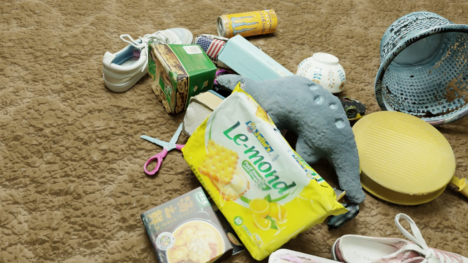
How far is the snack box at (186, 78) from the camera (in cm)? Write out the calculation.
Opposite edges: (178, 44), (178, 113)
Real span across the line of sight ≈ 13.9 cm
Span in the image = 113 - 44 = 69 px
Focal length ≈ 340 px
Distance = focal length × real span / span in the image = 340 × 13.9 / 69 = 68.5 cm
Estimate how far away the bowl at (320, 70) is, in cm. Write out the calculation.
Opposite edges: (298, 64), (344, 87)
Real span across the line of sight ≈ 11.3 cm
Span in the image = √((344 - 298)² + (87 - 64)²) = 51 px
Distance = focal length × real span / span in the image = 340 × 11.3 / 51 = 75.3 cm
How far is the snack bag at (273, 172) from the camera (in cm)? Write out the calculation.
Opposite edges: (213, 110), (298, 234)
Real span across the line of sight ≈ 23.3 cm
Span in the image = √((298 - 213)² + (234 - 110)²) = 150 px
Distance = focal length × real span / span in the image = 340 × 23.3 / 150 = 52.8 cm
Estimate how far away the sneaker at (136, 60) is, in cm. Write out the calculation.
Opposite edges: (106, 86), (185, 28)
Real span across the line of sight ≈ 21.3 cm
Span in the image = √((185 - 106)² + (86 - 28)²) = 98 px
Distance = focal length × real span / span in the image = 340 × 21.3 / 98 = 73.9 cm
